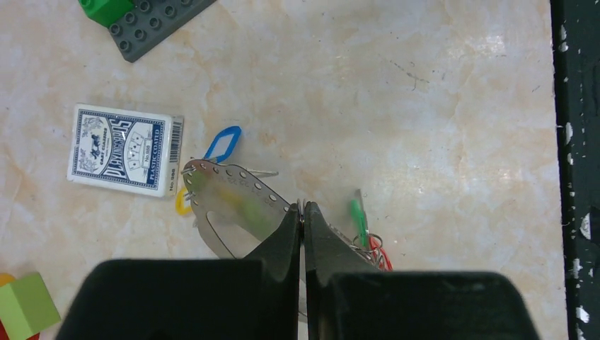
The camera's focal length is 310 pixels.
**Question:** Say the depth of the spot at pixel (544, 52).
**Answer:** about 209 millimeters

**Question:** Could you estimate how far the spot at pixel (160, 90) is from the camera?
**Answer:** about 257 millimeters

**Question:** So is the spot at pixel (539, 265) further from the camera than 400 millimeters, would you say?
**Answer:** no

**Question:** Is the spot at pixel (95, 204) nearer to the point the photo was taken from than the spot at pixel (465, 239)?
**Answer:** no

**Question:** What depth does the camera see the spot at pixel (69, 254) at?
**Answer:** about 277 millimeters

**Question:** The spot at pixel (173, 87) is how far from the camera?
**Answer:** about 255 millimeters

